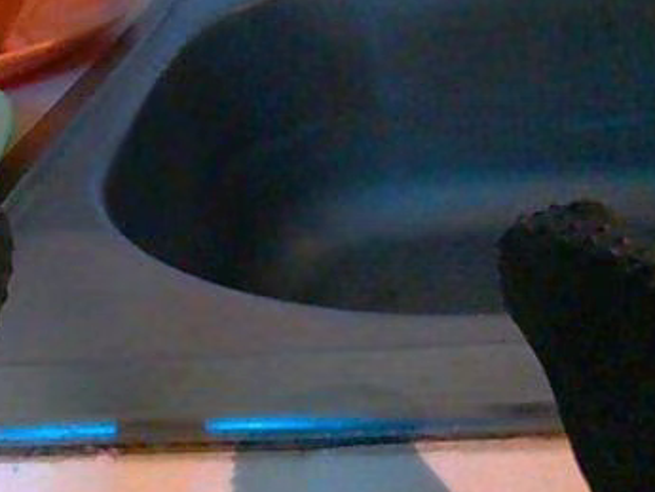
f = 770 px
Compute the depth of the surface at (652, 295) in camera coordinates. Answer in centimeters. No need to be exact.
8
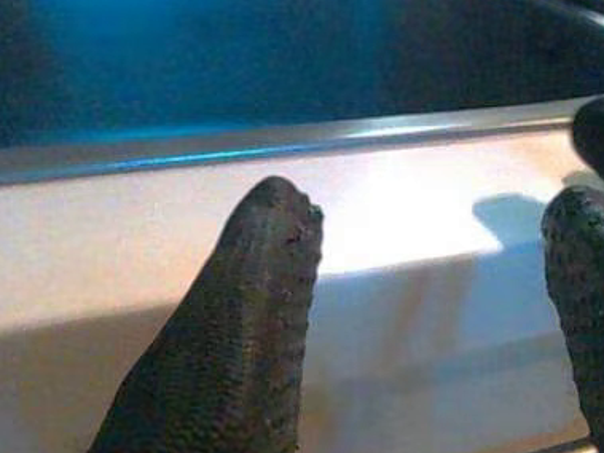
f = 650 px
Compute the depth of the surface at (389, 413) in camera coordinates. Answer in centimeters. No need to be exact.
19
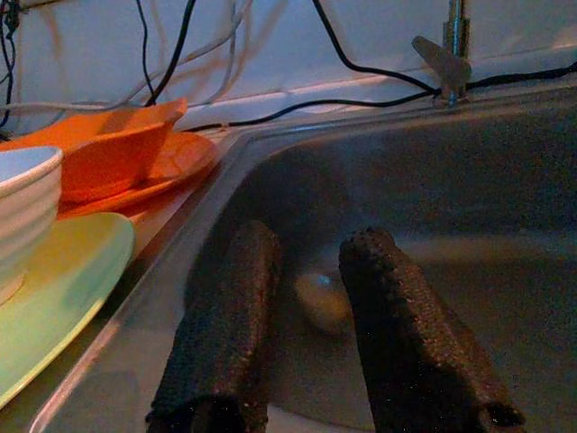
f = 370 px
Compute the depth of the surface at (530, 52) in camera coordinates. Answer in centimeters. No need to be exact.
41
